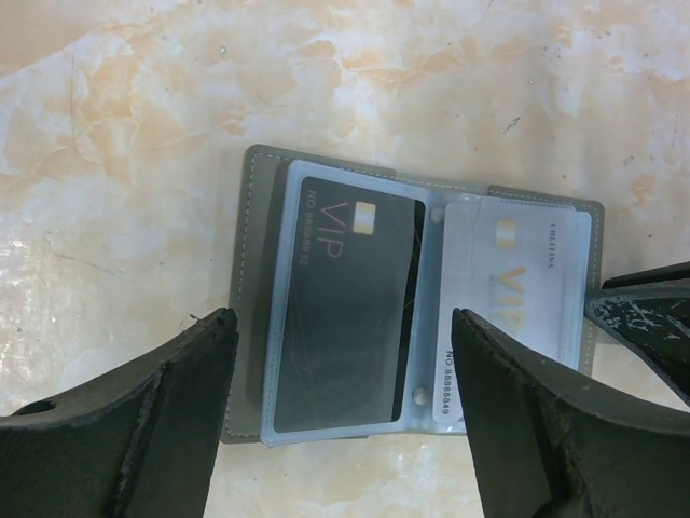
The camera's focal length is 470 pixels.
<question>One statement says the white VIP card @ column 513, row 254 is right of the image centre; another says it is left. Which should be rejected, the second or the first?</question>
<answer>the second</answer>
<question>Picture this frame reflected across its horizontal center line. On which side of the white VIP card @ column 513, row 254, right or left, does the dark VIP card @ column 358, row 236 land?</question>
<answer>left</answer>
